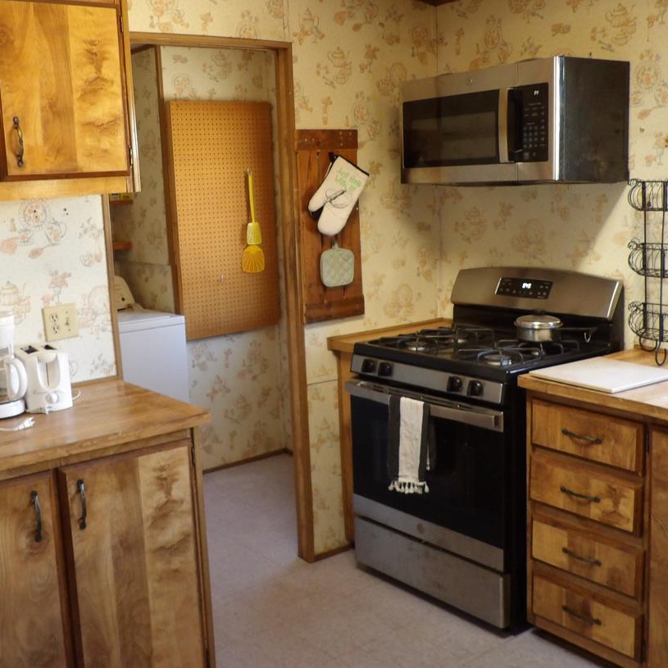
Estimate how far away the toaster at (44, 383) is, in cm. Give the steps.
Edges: (39, 345), (53, 412)
Real span ~ 22.2 cm
Apparent span = sqrt((53 - 39)**2 + (412 - 345)**2) = 68 px
Focal length ~ 850 px
Depth = focal length * real span / apparent span = 850 * 22.2 / 68 = 277.5 cm
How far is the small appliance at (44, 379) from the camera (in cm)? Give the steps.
Edges: (40, 345), (53, 412)
Real span ~ 22.1 cm
Apparent span = sqrt((53 - 40)**2 + (412 - 345)**2) = 68 px
Depth = focal length * real span / apparent span = 850 * 22.1 / 68 = 276.2 cm
